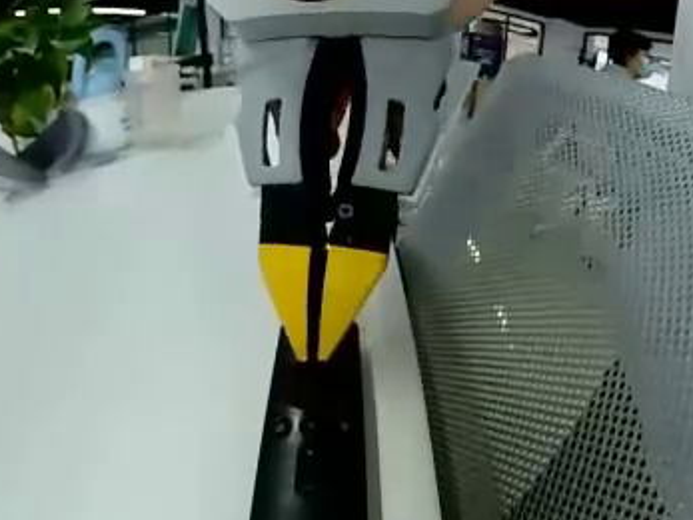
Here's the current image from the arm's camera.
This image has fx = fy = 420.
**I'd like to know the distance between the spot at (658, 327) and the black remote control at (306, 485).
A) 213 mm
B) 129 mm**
B) 129 mm

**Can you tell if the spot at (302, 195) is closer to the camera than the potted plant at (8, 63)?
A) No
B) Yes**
B) Yes

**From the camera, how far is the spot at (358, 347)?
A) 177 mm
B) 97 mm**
A) 177 mm

